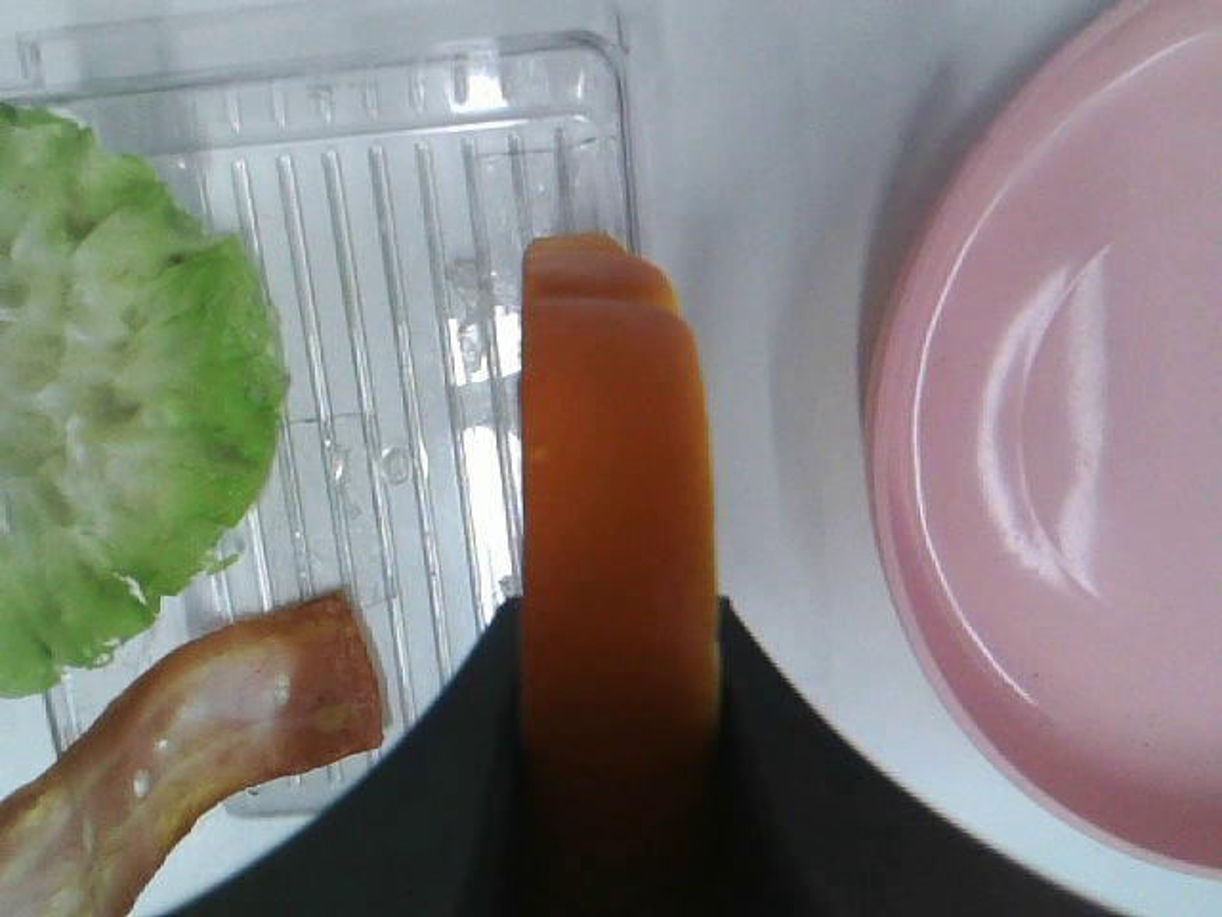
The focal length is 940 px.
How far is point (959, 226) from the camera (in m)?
0.21
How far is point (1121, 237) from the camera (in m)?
0.22
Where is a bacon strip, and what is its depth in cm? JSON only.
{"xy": [264, 698], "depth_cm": 24.6}
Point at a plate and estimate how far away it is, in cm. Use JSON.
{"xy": [1045, 421], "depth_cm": 22.7}
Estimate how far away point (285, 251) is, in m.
0.23
